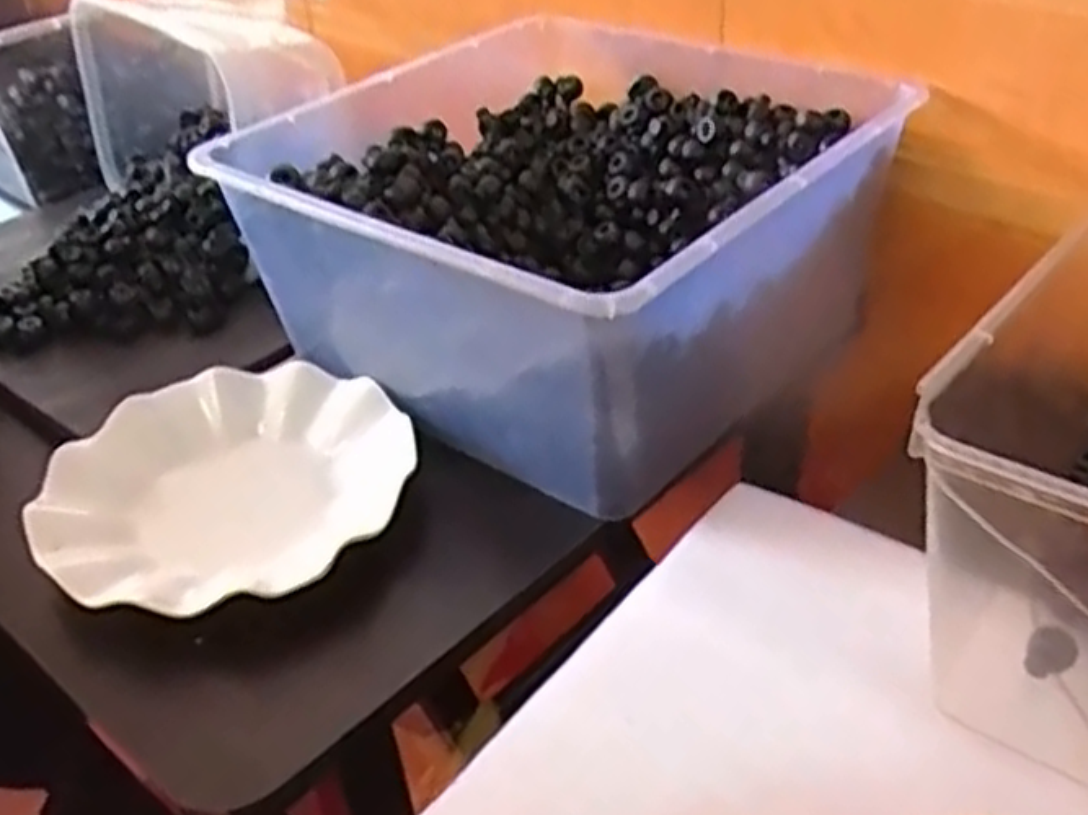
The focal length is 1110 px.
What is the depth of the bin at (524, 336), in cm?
64.4
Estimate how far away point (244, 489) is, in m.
0.552
